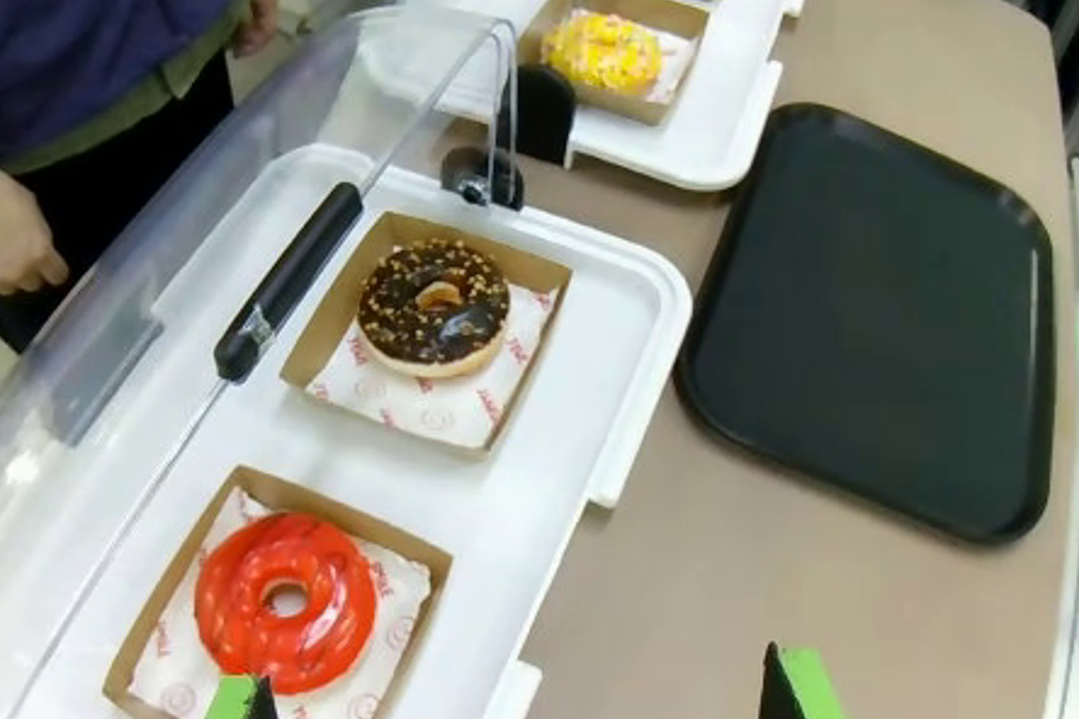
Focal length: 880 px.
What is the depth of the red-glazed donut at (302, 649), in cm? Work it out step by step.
Actual size ≈ 8.9 cm
Opposite edges: (205, 568), (369, 635)
Size in pixels = √((369 − 205)² + (635 − 568)²) = 177 px
Distance = focal length × actual size / size in pixels = 880 × 8.9 / 177 = 44.2 cm
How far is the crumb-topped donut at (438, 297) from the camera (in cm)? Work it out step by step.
Actual size ≈ 8.9 cm
Opposite edges: (360, 297), (506, 318)
Size in pixels = √((506 − 360)² + (318 − 297)²) = 148 px
Distance = focal length × actual size / size in pixels = 880 × 8.9 / 148 = 52.9 cm
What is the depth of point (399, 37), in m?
0.426
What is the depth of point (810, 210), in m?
0.609
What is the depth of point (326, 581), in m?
0.425
